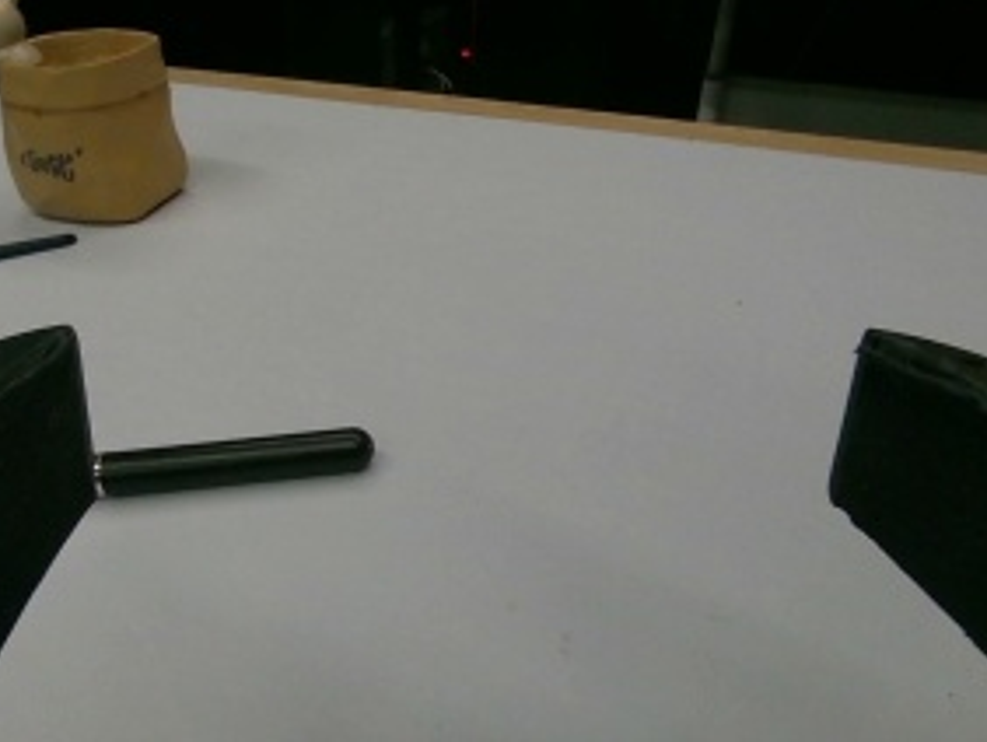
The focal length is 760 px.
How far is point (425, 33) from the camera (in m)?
1.972
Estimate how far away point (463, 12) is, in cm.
201.7
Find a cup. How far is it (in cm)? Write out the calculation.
Position in the image: (96, 155)
Edges: (4, 145), (169, 112)
Span in the image = √((169 − 4)² + (145 − 112)²) = 168 px
True span ≈ 7.9 cm
Distance from the camera = focal length × true span ÷ span in the image = 760 × 7.9 ÷ 168 = 35.7 cm
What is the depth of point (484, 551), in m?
0.187
